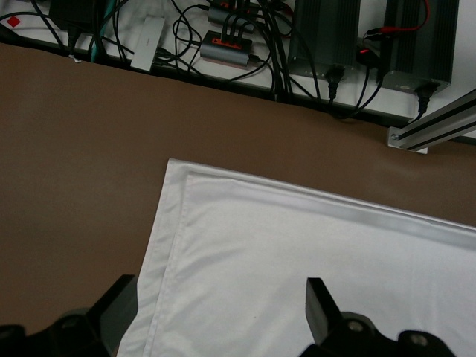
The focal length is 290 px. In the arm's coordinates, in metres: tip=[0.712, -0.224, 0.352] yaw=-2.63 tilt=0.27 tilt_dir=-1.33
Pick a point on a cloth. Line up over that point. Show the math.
Cloth: at (239, 241)
Spot straight below the gripper: (221, 251)
Gap right in the image: about 0.031 m
Gap up in the image: about 0.017 m
Image right, in the arm's axes = (cos(yaw), sin(yaw)) = (cos(-2.63), sin(-2.63)) = (-0.872, -0.490)
Image up, in the arm's axes = (-sin(yaw), cos(yaw)) = (0.490, -0.872)
Move = gap right * image right + gap up * image up = 0.031 * (-0.872, -0.490) + 0.017 * (0.490, -0.872) = (-0.019, -0.030) m
New position = tip + move = (0.712, -0.224) + (-0.019, -0.030) = (0.693, -0.254) m
Length of the move = sqrt((-0.019)^2 + (-0.030)^2) = 0.036 m
Lined up before moving (within 0.02 m)? 0.036 >= 0.02, so no
